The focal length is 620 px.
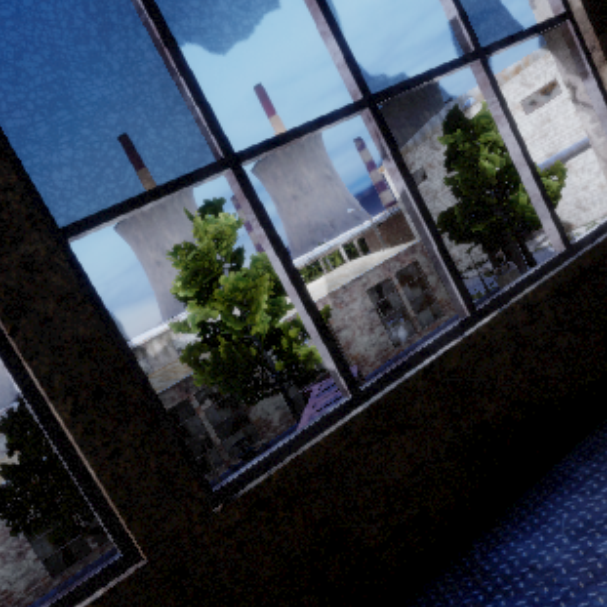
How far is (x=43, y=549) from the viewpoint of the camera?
102ft

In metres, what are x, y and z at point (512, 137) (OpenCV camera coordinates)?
(1.22, -0.93, 4.08)

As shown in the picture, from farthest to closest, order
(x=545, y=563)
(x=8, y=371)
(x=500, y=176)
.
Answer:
(x=500, y=176), (x=545, y=563), (x=8, y=371)

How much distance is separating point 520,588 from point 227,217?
63.8ft

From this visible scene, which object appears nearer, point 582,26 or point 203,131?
point 203,131

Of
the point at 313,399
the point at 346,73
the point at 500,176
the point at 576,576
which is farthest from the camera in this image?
the point at 500,176

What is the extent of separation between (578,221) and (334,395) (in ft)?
121

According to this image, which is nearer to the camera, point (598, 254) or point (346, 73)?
point (346, 73)

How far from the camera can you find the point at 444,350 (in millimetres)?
3374

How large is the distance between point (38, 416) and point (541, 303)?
2828 mm

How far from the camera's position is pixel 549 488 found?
10.9 ft

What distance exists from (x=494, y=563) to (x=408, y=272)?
31403 millimetres

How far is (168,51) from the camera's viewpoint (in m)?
3.04

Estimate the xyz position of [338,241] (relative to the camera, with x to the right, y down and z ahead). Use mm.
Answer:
(3889, -6611, 76747)

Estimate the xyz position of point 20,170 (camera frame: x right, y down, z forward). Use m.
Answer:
(-1.15, -0.51, 2.57)

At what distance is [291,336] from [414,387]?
58.9 ft

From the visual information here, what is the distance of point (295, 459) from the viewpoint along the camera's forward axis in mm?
2770

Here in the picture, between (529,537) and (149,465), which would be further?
(529,537)

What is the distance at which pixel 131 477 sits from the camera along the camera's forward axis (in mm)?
2394

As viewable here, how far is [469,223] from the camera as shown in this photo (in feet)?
97.8

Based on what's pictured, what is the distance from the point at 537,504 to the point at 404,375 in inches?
38.0

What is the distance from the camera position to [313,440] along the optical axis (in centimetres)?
291

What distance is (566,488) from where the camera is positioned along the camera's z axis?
3.24 metres
